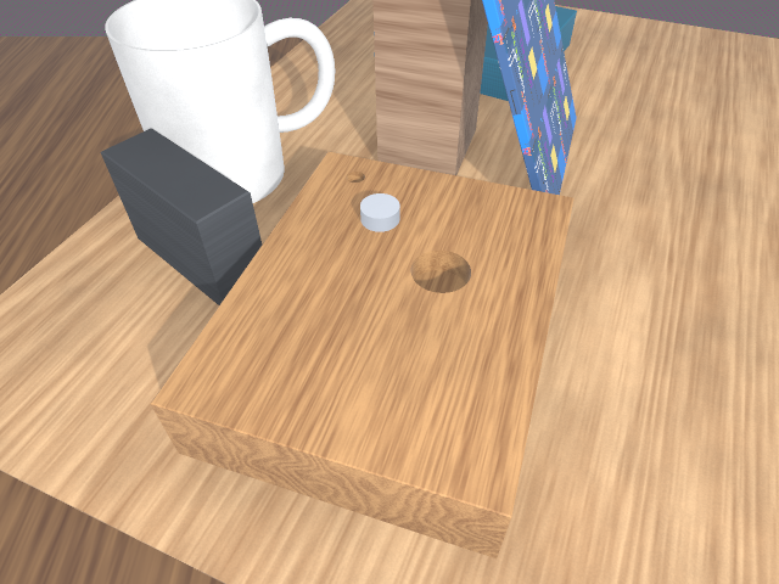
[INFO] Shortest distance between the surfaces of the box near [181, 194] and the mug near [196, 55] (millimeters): 5
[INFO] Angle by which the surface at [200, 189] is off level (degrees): 0
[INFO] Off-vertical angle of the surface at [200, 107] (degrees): 1
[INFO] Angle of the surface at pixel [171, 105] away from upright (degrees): 1
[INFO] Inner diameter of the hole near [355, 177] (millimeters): 10
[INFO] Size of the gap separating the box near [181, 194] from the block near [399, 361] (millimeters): 8
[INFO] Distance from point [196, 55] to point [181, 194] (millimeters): 69
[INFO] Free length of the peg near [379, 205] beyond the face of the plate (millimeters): 8
